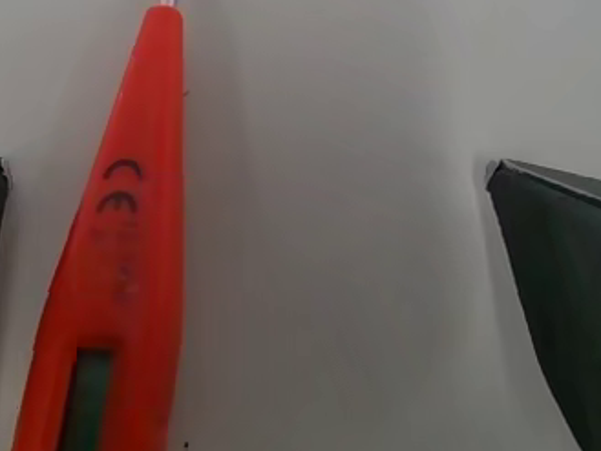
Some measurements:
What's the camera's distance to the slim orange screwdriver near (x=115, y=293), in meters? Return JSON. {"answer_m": 0.081}
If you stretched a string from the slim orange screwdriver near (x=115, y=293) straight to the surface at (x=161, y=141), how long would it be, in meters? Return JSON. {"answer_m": 0.021}
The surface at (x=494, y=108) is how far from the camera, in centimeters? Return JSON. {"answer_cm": 11.0}
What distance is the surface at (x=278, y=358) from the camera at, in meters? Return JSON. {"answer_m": 0.095}
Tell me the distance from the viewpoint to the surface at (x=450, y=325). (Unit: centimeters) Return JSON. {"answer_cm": 10.2}
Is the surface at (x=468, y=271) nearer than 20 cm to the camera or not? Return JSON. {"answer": true}
